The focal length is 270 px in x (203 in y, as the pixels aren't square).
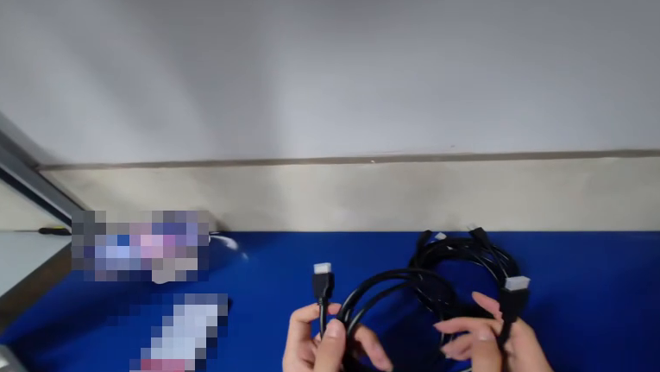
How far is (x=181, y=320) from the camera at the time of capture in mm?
331

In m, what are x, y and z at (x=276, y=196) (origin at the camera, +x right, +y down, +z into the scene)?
(-0.090, 0.025, 0.462)

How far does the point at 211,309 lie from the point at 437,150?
432 millimetres

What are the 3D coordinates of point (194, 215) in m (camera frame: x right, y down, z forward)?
(-0.231, 0.068, 0.464)

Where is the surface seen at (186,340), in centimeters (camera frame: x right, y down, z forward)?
(-19.3, 27.3, 32.5)

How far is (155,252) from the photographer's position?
414mm

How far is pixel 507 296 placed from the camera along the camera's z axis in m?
0.194

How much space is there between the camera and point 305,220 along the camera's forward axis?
1.623ft

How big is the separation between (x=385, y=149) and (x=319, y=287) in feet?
0.860

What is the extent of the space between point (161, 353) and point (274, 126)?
41.9 cm

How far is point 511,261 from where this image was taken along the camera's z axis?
0.337 metres

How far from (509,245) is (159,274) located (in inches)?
23.31

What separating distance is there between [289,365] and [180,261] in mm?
328

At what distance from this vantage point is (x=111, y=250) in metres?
0.386

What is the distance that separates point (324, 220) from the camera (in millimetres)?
489

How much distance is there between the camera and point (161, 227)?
1.415 feet

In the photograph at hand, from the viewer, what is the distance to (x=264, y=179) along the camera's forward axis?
43.9 centimetres
